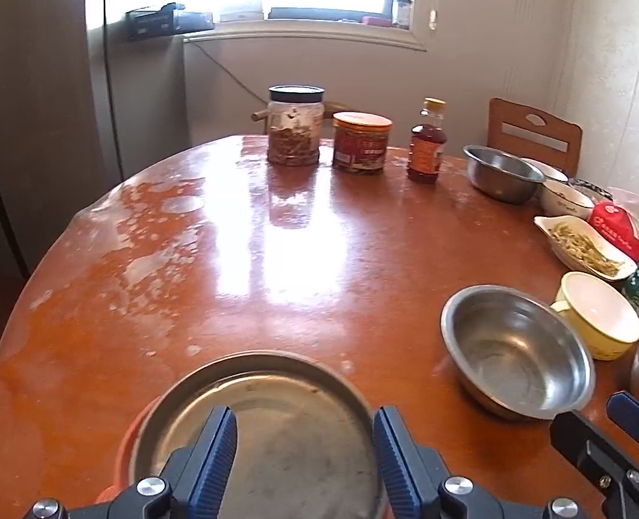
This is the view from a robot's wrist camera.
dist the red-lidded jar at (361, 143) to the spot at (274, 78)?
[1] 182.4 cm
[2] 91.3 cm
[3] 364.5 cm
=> 2
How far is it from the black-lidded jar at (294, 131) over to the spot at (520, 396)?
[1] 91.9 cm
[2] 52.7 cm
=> 2
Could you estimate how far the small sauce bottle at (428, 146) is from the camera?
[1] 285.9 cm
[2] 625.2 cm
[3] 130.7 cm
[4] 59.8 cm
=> 4
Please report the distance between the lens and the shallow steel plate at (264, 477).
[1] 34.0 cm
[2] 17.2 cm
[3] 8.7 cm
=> 2
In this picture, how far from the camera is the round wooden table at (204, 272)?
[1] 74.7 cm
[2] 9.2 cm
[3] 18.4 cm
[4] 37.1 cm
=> 4
